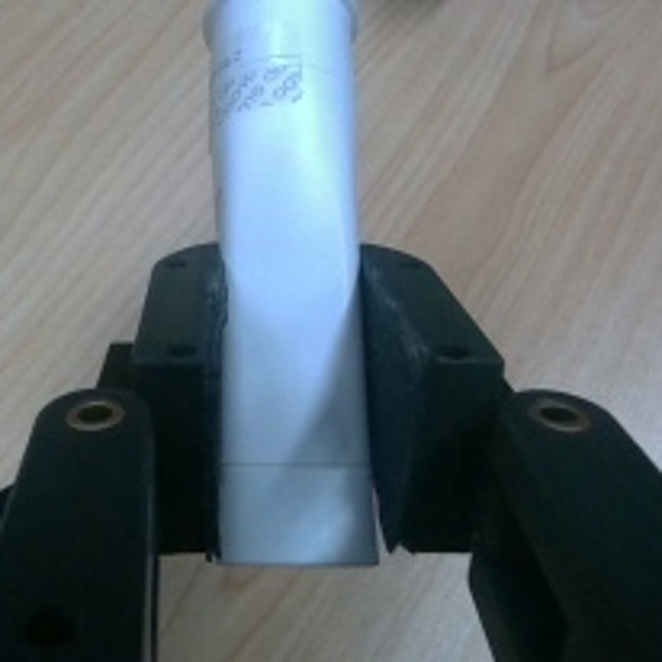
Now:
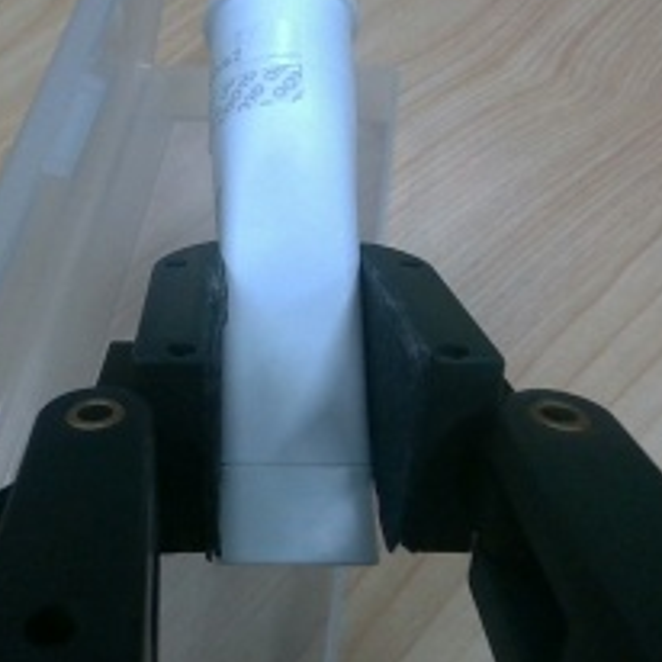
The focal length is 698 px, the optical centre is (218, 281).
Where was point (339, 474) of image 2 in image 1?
moved
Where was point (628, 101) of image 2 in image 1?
out of view
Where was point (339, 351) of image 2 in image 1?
moved
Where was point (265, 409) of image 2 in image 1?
moved
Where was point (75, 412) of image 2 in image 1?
on the gripper
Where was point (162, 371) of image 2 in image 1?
on the gripper
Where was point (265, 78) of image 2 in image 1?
moved
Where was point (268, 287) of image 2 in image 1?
moved
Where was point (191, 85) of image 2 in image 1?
out of view
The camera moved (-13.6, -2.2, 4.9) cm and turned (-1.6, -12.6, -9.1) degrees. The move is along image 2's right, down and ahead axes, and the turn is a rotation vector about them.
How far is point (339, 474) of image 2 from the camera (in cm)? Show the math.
Same point in image 1: it moved, so can't triangulate
Depth by eye ~ 8.7 cm
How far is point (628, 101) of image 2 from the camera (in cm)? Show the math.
Same point in image 1: out of view, so can't triangulate
Depth by eye ~ 19.1 cm
